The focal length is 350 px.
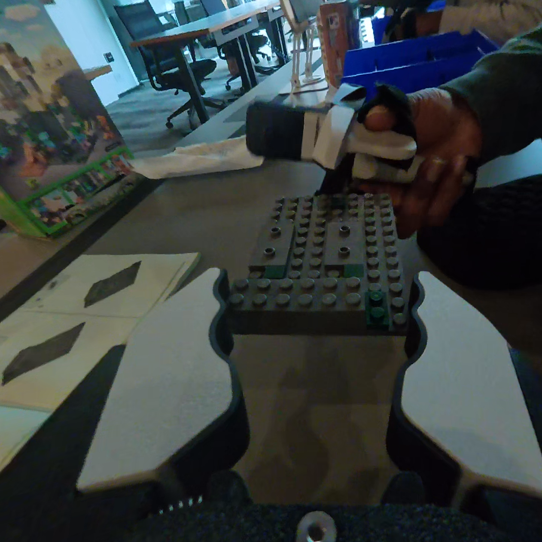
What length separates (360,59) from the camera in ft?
2.635

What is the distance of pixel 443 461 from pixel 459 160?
0.257m

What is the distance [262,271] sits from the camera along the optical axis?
0.149m

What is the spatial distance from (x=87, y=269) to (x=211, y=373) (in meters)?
0.419

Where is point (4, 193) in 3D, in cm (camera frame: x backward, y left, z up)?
(-51.5, 33.6, 9.6)

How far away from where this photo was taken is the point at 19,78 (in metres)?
0.516

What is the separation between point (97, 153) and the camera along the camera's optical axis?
0.595 m

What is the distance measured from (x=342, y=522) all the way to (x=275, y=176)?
0.522 meters

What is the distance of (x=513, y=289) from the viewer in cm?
25.0

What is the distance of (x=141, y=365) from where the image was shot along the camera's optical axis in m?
0.086

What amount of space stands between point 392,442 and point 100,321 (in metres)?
0.344

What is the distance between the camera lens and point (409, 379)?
0.074 meters

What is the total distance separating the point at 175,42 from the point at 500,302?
351.6 centimetres

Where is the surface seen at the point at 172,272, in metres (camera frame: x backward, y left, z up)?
(-0.393, 0.102, -0.005)

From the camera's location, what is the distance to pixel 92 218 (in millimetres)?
580

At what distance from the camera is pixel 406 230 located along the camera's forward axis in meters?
0.268

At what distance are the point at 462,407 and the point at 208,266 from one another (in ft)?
1.135

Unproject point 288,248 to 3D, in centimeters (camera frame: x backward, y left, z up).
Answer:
(-15.4, -0.9, 0.9)
